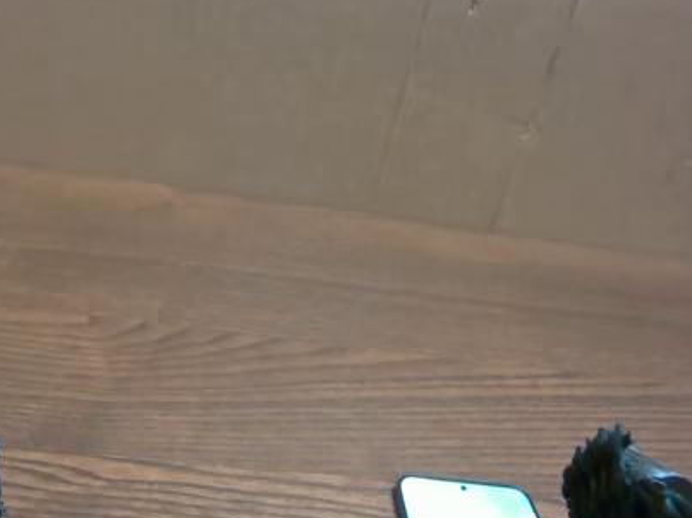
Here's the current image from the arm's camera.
The surface at x=289, y=95 and the brown cardboard wall at x=236, y=67 sit about 60 millimetres from each other.
The surface at x=574, y=280 and the surface at x=210, y=144 sit about 402 millimetres from each other.
The surface at x=395, y=232 and the surface at x=79, y=45 sit about 371 millimetres from each other.
The surface at x=634, y=316 and the surface at x=280, y=93 sit about 405 millimetres from each other.
Along the camera's viewing axis, the brown cardboard wall at x=236, y=67 is 554 millimetres out.
The distance from the camera to the surface at x=634, y=316 is 563 millimetres.
Seen from the camera, the surface at x=395, y=232 lies at a depth of 610 millimetres.
